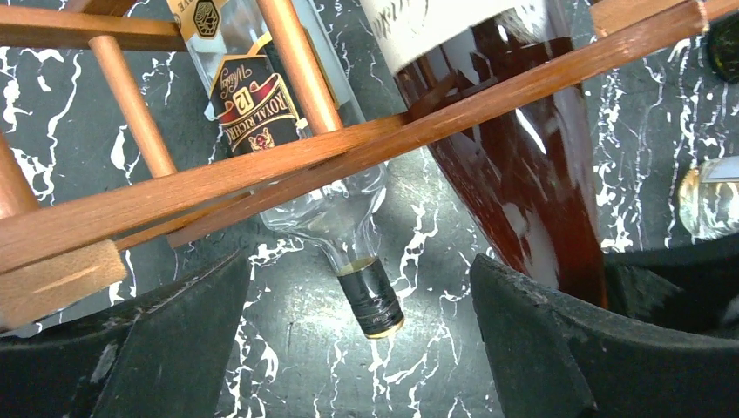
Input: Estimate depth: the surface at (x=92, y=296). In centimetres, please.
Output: The camera is 27.0 centimetres from the surface at (x=92, y=296).
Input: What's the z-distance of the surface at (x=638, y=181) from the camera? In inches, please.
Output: 14.9 inches.
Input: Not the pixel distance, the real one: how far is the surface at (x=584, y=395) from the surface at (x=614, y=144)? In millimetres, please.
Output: approx 379 millimetres
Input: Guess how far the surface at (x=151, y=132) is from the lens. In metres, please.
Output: Looks like 0.140 metres.
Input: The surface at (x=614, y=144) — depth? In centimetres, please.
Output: About 37.1 centimetres from the camera.
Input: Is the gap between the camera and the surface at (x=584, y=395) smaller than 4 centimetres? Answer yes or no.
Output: No.
